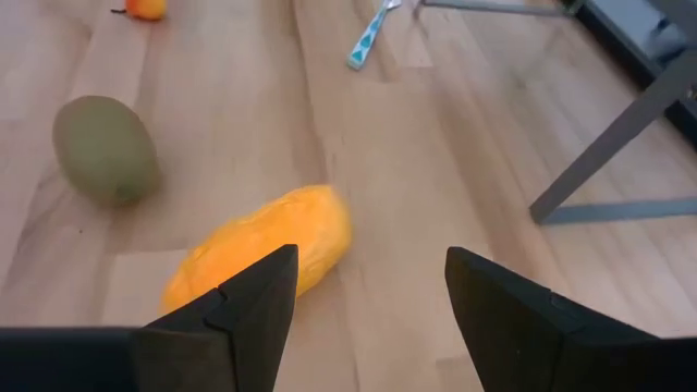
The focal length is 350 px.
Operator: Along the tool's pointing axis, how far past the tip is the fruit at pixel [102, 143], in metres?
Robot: Close to 0.098 metres.
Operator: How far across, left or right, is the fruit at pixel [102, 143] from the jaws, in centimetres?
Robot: Close to 14.7 centimetres to the left.
